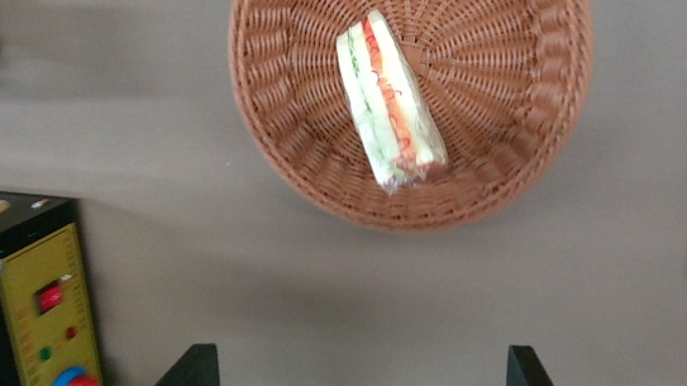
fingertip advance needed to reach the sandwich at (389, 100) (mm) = 229
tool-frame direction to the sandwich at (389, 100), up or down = up
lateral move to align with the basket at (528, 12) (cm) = right by 12.1
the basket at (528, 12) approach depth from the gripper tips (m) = 0.287
